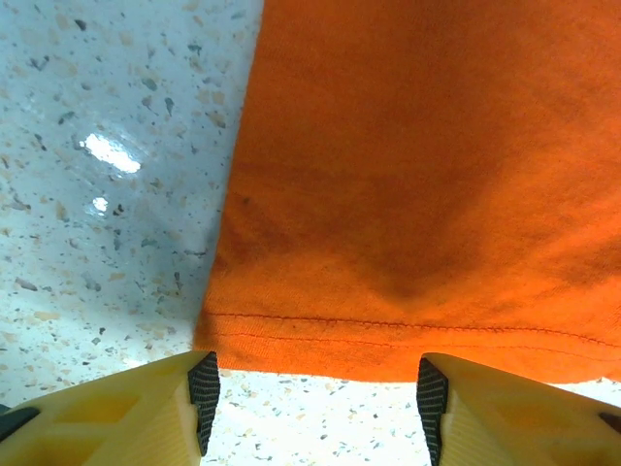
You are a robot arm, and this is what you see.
<question>Give an estimate of the distance between the spot at (368,290) and the hem at (388,335). (Unit: meters)</question>
<answer>0.017 m.</answer>
<question>Give an estimate of the distance between the spot at (74,283) and the spot at (268,82).
[1] 0.033 m [2] 0.069 m [3] 0.016 m [4] 0.141 m</question>
<answer>[2] 0.069 m</answer>
<question>Give an estimate of the distance between the spot at (329,209) and the spot at (431,299).
[1] 0.083 m [2] 0.010 m [3] 0.041 m [4] 0.021 m</question>
<answer>[3] 0.041 m</answer>
<question>Give an estimate of the distance between the spot at (203,150) and the spot at (77,344).
[1] 0.065 m [2] 0.101 m [3] 0.249 m [4] 0.159 m</question>
<answer>[1] 0.065 m</answer>
<question>The hem at (388,335) — depth?
[1] 0.055 m [2] 0.110 m [3] 0.028 m [4] 0.014 m</question>
<answer>[2] 0.110 m</answer>
<question>Distance from camera to the spot at (368,290): does it exceed 0.2 m?
[1] Yes [2] No</question>
<answer>[2] No</answer>
